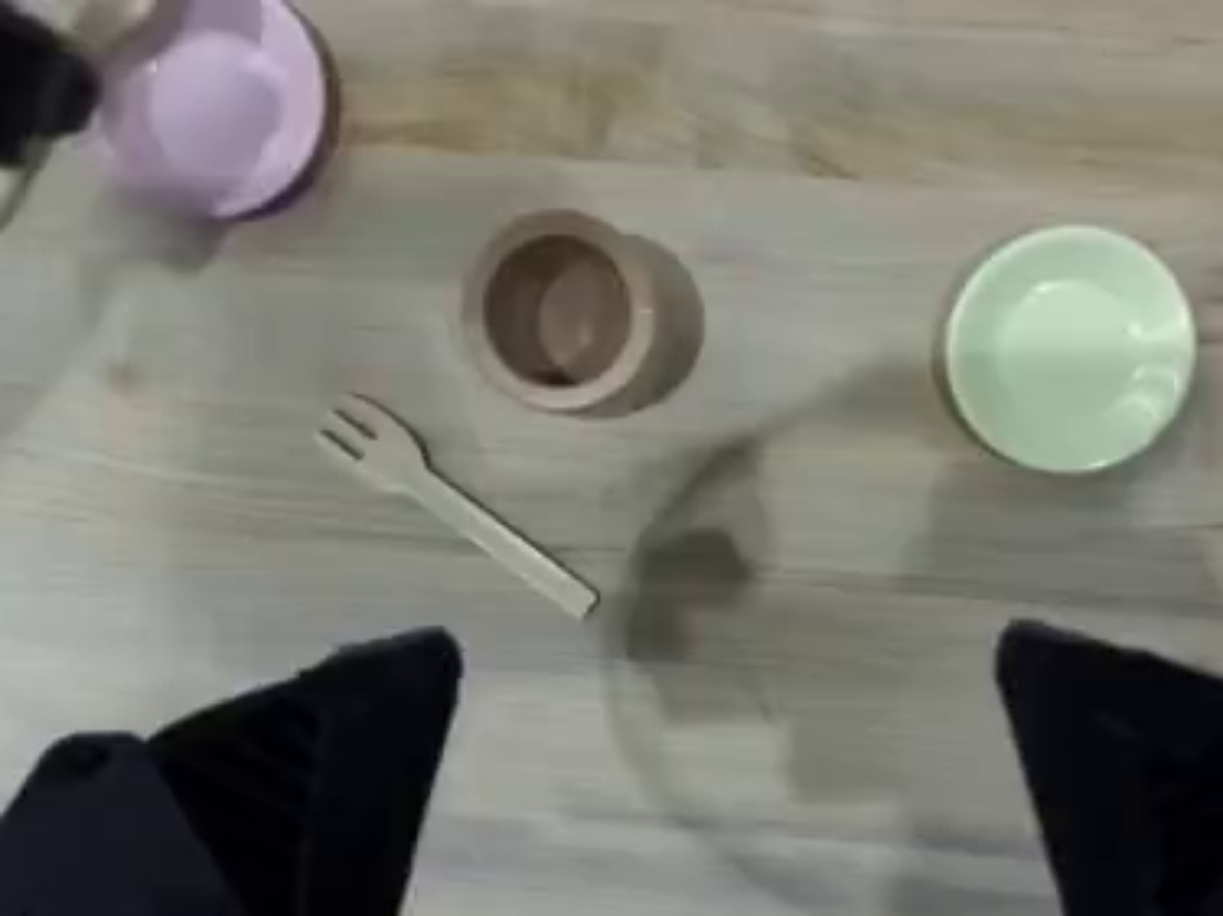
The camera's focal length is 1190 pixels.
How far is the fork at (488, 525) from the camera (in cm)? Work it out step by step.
Real size ≈ 11.5 cm
Endpoints: (329, 412), (597, 603)
Apparent size = sqrt((597 - 329)^2 + (603 - 412)^2) = 329 px
Distance = focal length * real size / apparent size = 1190 * 11.5 / 329 = 41.6 cm
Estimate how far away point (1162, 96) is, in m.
0.391
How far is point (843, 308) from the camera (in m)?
0.402
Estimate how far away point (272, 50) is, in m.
0.396
